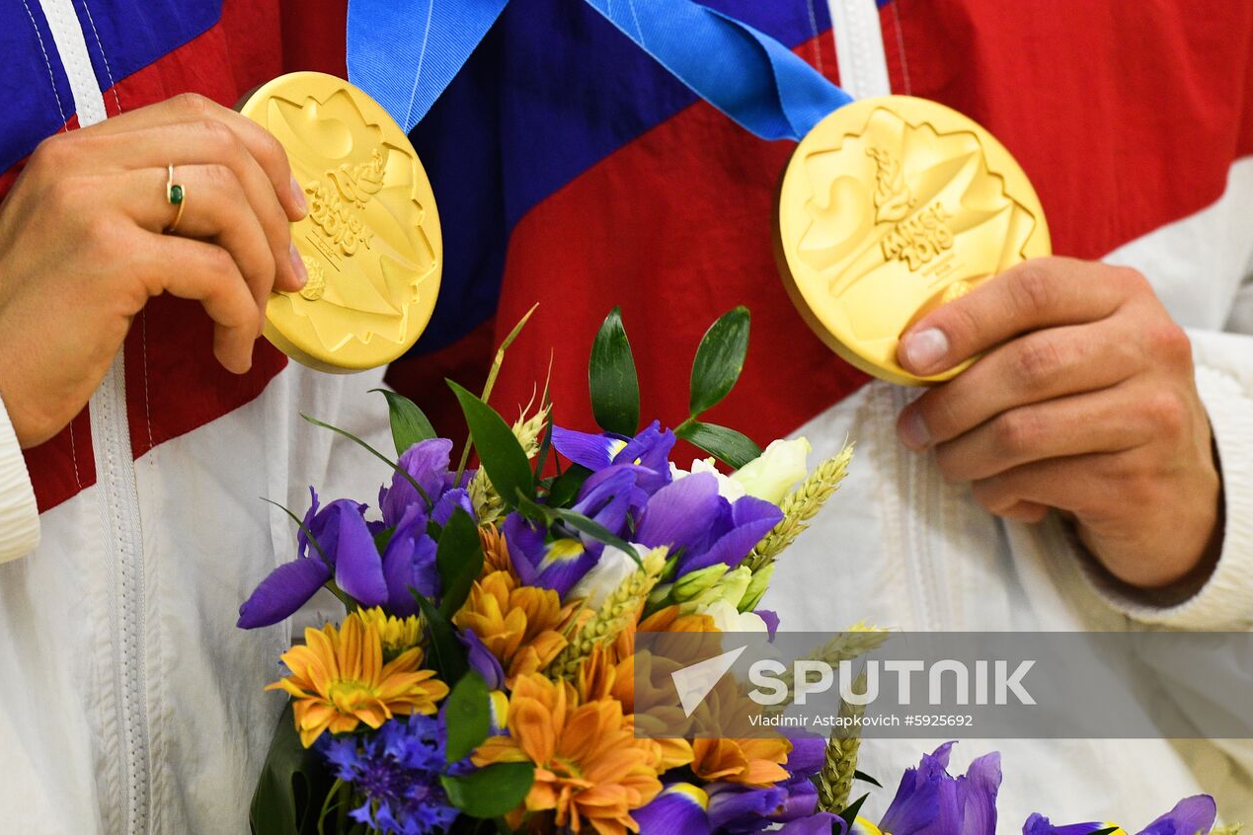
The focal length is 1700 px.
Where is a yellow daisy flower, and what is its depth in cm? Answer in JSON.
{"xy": [353, 680], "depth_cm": 43.0}
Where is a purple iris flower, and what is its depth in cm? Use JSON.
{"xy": [360, 546], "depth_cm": 44.2}
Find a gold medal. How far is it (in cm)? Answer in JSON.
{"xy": [350, 227], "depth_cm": 56.3}
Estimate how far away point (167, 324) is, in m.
0.552
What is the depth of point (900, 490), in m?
0.664
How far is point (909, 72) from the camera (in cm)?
66.6
